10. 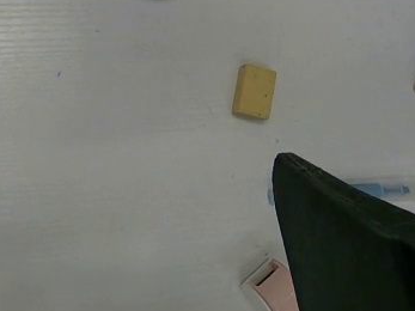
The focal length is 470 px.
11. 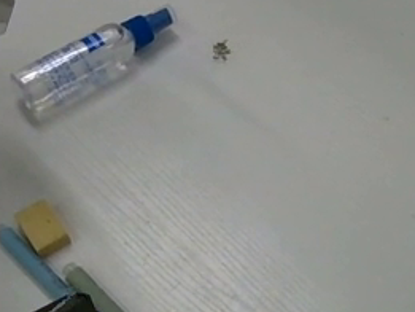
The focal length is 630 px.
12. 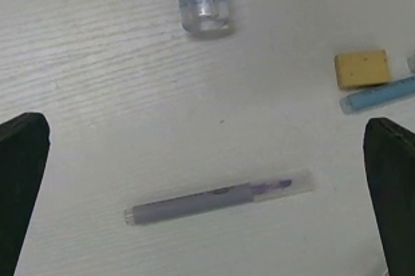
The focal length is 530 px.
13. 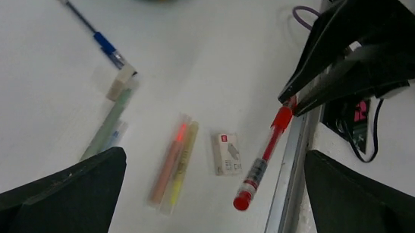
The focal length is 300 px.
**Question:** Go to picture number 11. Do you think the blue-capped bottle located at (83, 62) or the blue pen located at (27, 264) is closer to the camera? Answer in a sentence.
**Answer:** Comparing the blue-capped bottle located at (83, 62) with the blue pen located at (27, 264), the nearer to the camera is the blue pen.

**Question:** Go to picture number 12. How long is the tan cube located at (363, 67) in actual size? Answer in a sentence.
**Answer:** The length of the tan cube located at (363, 67) is about 35 mm.

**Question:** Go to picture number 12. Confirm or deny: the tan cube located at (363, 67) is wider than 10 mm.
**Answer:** yes

